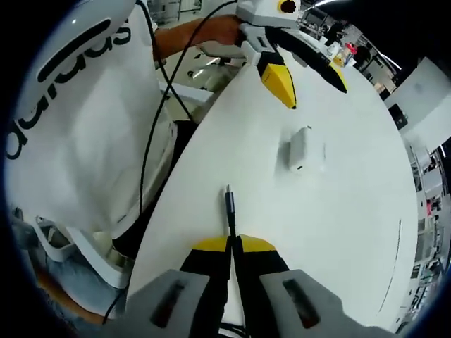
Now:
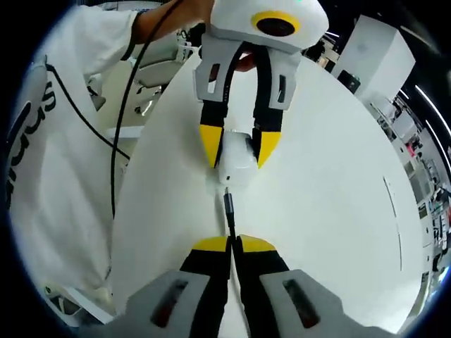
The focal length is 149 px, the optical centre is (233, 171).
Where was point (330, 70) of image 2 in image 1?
[383, 98]
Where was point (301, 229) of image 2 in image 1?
[330, 228]
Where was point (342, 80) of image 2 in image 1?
[392, 113]
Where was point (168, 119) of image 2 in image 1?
[247, 94]
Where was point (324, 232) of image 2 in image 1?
[344, 238]
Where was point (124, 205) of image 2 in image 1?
[191, 157]
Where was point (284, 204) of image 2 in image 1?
[325, 202]
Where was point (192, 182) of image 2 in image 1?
[262, 156]
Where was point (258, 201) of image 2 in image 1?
[309, 192]
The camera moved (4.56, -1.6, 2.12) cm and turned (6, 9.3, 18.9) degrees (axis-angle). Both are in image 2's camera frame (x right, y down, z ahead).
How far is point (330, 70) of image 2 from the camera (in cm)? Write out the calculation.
Match in image 1: (383, 98)
Lens distortion: too large to triangulate
Depth by eye ≈ 232.1 cm
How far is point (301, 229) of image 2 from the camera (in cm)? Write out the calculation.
Match in image 1: (330, 228)
Lens distortion: too large to triangulate
Depth by eye ≈ 14.9 cm
